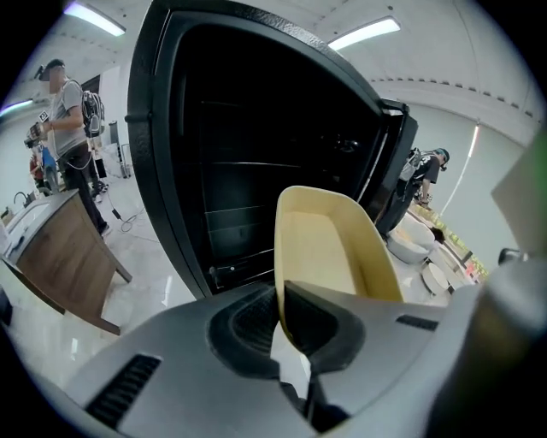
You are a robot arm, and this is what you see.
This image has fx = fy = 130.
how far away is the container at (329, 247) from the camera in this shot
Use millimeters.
150 mm

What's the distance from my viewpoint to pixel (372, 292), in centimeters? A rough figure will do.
12 cm

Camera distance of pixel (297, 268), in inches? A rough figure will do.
5 in

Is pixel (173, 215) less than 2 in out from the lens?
No

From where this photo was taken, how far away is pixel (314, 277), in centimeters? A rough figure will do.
13 cm

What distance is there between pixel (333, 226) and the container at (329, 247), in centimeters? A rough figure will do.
3 cm

